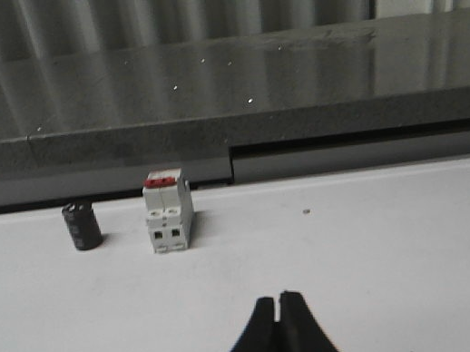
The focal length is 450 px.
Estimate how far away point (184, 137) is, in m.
0.533
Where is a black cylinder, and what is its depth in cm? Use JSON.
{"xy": [77, 213], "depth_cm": 46.2}
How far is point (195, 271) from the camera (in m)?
0.430
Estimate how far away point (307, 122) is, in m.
0.532
